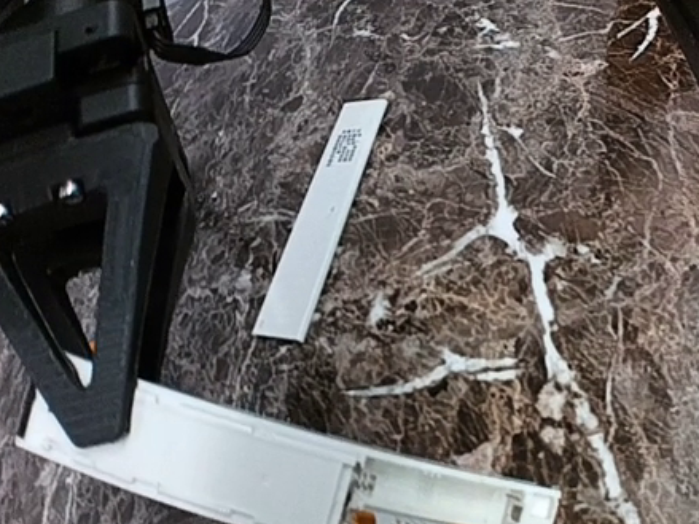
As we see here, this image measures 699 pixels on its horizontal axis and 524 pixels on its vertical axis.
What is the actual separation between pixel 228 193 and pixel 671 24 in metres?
0.284

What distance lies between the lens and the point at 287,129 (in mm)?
337

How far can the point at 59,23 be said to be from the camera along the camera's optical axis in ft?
0.374

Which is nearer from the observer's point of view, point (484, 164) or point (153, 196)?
point (153, 196)

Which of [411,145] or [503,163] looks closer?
[503,163]

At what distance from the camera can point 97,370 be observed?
12.4cm

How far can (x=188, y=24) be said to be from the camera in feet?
1.699

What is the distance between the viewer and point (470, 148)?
0.266 m

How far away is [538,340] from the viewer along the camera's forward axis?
0.654 feet

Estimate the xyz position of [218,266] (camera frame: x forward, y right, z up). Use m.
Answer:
(0.294, -0.072, -0.002)

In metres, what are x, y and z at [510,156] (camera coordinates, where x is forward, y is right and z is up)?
(0.254, 0.077, 0.051)

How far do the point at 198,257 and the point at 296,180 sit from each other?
0.071 metres

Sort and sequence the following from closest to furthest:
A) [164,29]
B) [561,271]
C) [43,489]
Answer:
[164,29] → [561,271] → [43,489]

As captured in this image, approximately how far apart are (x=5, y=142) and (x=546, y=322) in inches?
7.60

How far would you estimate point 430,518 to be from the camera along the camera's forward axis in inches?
5.15

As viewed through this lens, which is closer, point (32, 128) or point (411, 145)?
point (32, 128)

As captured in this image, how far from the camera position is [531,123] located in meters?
0.260

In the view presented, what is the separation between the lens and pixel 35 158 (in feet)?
0.401

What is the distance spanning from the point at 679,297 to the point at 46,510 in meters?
0.331

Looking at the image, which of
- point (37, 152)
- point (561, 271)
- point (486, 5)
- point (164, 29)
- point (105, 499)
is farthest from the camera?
point (486, 5)

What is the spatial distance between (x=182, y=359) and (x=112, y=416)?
0.148 metres

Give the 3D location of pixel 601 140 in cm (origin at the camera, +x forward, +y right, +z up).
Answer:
(23.7, 11.8, 5.9)

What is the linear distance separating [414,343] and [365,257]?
5.3 cm
